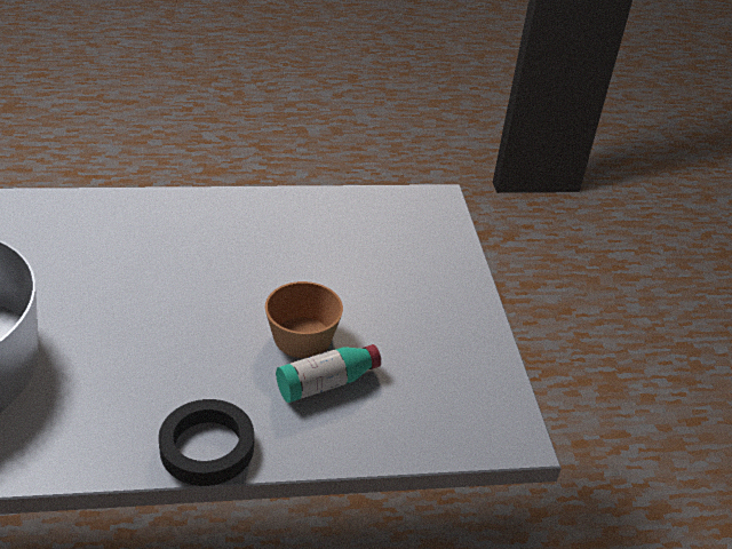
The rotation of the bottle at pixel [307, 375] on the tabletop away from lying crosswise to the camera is 27 deg.
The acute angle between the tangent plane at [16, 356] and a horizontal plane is 84 deg.
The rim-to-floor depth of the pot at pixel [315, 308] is 5.2 cm.
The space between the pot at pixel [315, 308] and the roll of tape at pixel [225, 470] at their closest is 11.7 cm.
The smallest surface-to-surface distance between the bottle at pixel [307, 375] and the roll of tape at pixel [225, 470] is 5.8 cm.
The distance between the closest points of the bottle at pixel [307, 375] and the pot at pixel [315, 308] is 2.1 cm.
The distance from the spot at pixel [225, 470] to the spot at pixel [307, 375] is 15.7 cm.
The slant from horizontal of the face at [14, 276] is 84 deg.
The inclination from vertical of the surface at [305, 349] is 13 deg.
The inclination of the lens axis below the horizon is 40 deg.
